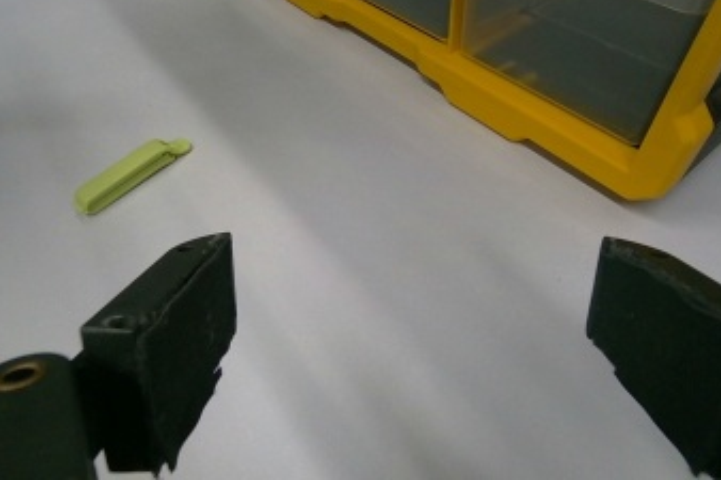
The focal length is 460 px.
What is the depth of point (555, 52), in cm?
21.8
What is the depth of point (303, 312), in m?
0.197
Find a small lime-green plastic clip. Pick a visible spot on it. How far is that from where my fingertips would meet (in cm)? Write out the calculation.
Where the fingertips would meet: pixel (402, 259), depth ≈ 11.2 cm
Small lime-green plastic clip: pixel (126, 173), depth ≈ 24.4 cm
Ahead = object depth − fingertip depth = 24.4 − 11.2 = 13.2 cm
Right of the fingertips ≈ -13.5 cm
Down from the fingertips ≈ -3.6 cm
Total distance = √(ahead² + right² + down²) = √(13.2² + (-13.5)² + (-3.6)²) = 19.2 cm
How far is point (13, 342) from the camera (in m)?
0.198
